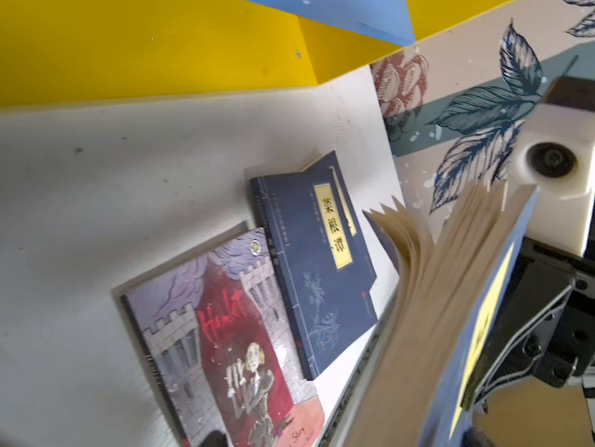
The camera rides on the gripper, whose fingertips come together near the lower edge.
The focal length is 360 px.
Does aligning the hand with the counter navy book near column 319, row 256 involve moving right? No.
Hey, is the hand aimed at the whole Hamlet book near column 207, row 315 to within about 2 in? No.
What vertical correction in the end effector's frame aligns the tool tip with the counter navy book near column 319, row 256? 3.9 in down.
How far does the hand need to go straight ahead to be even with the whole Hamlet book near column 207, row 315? 5.8 in.
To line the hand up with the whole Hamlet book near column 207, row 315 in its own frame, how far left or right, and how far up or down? 3.8 in left; 2.9 in down.
